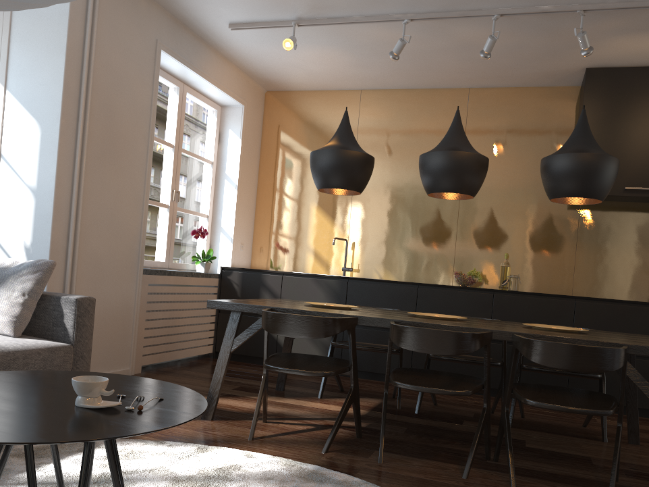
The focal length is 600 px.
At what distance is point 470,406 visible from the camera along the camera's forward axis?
4.35m

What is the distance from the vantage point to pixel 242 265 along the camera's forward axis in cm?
620

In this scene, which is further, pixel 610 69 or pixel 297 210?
pixel 297 210

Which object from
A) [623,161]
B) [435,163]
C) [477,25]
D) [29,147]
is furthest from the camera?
[623,161]

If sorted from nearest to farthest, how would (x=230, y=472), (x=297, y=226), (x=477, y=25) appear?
1. (x=230, y=472)
2. (x=477, y=25)
3. (x=297, y=226)

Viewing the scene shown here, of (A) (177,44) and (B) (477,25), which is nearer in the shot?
(B) (477,25)

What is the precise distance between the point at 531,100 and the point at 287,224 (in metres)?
2.65

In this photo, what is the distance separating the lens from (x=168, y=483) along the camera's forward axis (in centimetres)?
226

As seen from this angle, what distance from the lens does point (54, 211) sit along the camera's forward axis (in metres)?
3.71

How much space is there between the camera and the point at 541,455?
3.16 metres

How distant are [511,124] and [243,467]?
14.1 ft

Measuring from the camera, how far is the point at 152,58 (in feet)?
15.0

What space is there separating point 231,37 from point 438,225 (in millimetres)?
2520

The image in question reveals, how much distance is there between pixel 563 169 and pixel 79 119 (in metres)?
2.93

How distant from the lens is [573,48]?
15.4 ft

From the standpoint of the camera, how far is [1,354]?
268cm

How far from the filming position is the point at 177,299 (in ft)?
16.6

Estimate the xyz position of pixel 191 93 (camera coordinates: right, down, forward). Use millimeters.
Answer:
(-1209, -1361, 5558)

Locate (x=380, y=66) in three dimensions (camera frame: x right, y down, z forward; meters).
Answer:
(0.51, -1.58, 5.46)

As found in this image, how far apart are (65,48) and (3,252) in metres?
1.32

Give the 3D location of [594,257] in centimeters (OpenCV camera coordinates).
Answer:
(241, 12, 533)

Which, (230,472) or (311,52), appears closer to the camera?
(230,472)

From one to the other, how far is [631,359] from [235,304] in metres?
2.41
